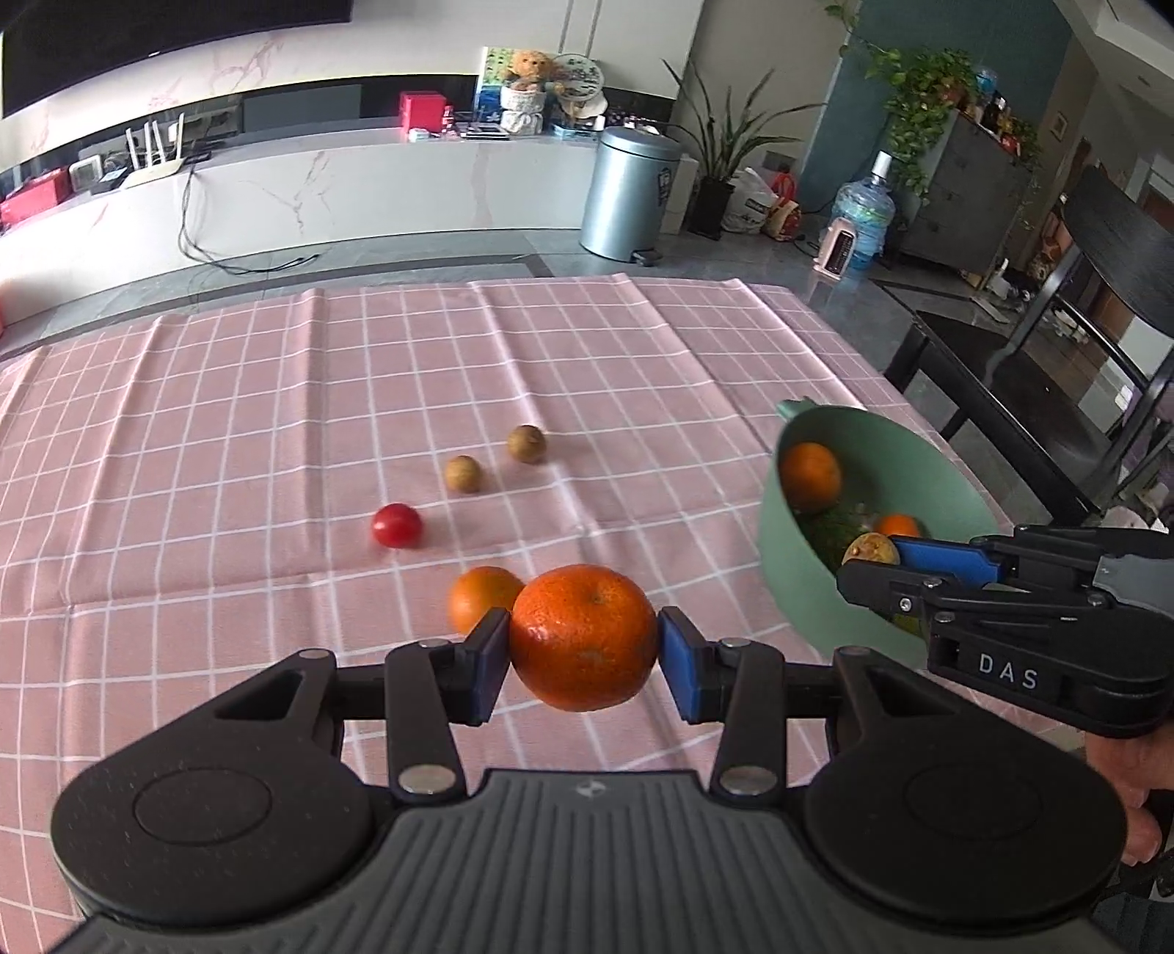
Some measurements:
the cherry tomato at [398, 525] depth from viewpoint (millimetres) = 302
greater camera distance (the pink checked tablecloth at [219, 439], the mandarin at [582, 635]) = pink checked tablecloth
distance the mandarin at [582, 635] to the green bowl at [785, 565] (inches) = 7.7
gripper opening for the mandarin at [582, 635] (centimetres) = 3.7
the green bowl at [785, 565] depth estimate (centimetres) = 29.2
